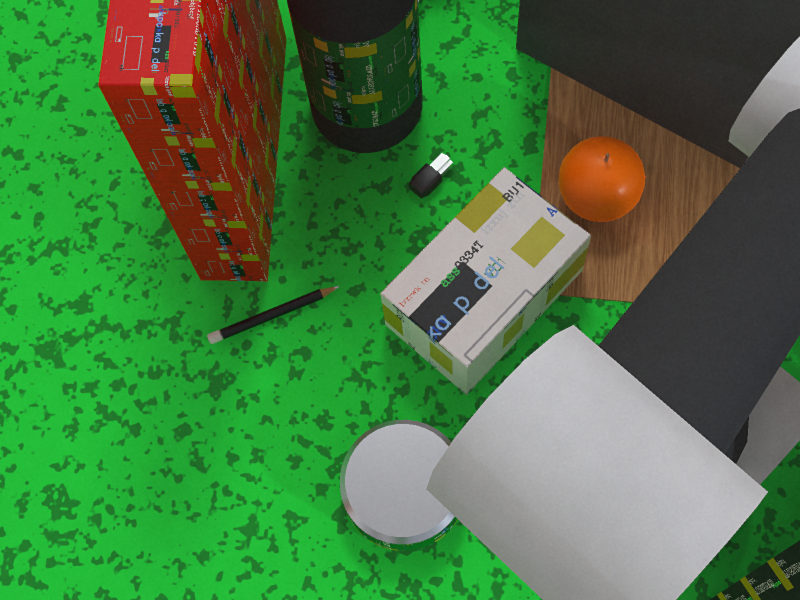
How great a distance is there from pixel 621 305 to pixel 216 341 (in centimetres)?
29.7

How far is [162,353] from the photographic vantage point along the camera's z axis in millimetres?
904

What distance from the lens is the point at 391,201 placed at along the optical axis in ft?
3.08

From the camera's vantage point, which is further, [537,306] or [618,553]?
[537,306]

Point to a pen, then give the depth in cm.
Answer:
(269, 314), 90.3 cm

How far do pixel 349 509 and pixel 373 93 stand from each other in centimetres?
29.0

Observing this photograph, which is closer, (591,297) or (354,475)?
(354,475)

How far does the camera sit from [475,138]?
3.133 feet

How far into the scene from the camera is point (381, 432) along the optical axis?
2.754 feet

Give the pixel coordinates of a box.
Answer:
(203,120)

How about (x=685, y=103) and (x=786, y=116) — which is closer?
(x=786, y=116)

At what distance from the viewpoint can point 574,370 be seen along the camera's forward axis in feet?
1.60

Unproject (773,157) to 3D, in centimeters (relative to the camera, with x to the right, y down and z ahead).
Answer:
(19.3, -7.4, 63.8)

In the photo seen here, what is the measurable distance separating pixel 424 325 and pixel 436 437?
7.7cm

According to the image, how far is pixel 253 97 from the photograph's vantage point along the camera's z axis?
2.770ft

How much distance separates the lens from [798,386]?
0.66m

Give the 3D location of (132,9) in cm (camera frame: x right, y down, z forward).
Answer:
(-14.6, -15.8, 67.3)

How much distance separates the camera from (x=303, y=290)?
916mm

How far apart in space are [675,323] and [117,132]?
569 mm
